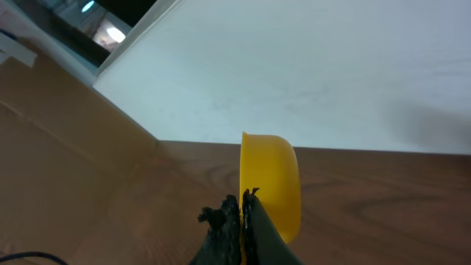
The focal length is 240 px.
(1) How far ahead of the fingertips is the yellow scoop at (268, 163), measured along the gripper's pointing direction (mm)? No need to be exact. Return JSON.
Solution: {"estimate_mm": 25}
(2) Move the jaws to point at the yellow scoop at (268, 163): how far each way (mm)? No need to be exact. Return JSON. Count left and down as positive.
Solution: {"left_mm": -17, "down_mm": -10}
